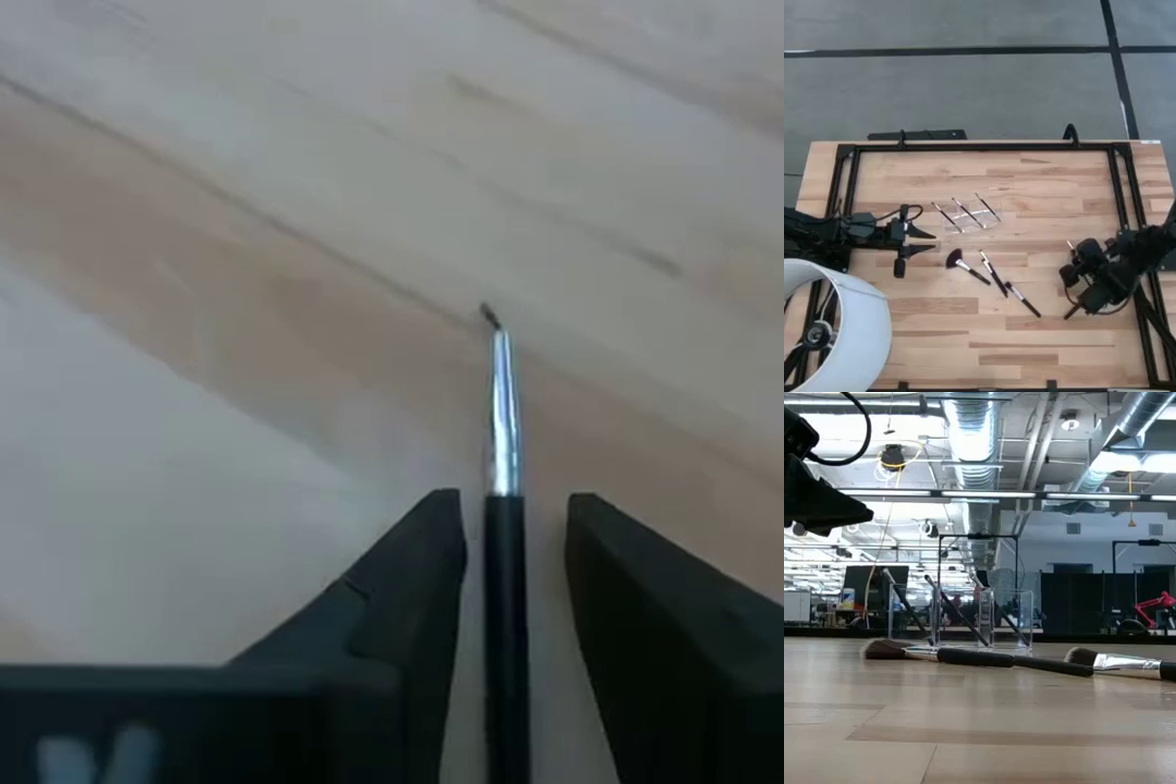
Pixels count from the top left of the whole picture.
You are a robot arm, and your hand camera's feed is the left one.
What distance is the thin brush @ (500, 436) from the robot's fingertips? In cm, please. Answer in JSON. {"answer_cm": 1.3}
